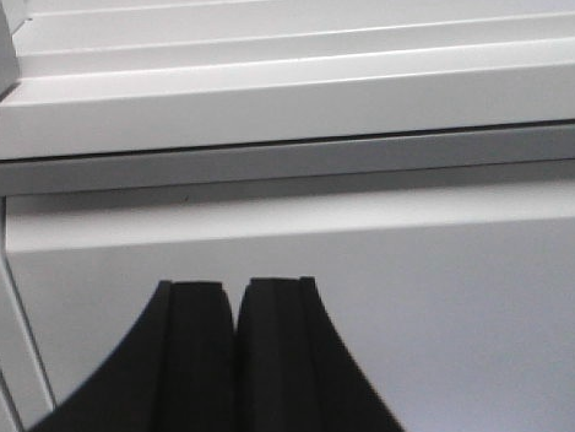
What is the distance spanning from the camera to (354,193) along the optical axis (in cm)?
25.8

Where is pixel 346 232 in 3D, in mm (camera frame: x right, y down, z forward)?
(24, 7, 256)

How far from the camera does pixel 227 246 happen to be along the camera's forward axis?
25.6 cm

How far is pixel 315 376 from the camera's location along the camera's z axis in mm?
89

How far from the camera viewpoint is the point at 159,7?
0.28m

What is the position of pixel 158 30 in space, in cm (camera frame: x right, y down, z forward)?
(-5.4, -7.8, 24.5)

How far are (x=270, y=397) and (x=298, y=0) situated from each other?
22.8 centimetres

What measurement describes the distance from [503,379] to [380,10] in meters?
0.19

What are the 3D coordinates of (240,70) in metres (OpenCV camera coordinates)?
(-0.018, -0.056, 0.229)

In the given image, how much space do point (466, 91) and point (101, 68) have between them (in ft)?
0.46

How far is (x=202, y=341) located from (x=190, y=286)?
0.02 m

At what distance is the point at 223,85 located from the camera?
219 mm

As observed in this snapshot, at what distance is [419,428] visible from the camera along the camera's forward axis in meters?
0.33

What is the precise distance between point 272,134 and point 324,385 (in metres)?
0.15

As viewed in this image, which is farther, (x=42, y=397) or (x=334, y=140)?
(x=42, y=397)

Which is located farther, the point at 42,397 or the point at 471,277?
the point at 42,397

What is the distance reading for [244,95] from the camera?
0.715ft

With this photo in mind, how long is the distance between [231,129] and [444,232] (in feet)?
0.33

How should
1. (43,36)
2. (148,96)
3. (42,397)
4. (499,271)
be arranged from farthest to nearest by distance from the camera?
(42,397), (499,271), (43,36), (148,96)

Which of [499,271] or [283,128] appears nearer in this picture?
[283,128]

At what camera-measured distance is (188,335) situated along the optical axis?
0.10 meters

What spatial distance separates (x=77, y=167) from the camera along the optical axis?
9.10 inches

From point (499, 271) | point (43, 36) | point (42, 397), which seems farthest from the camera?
point (42, 397)
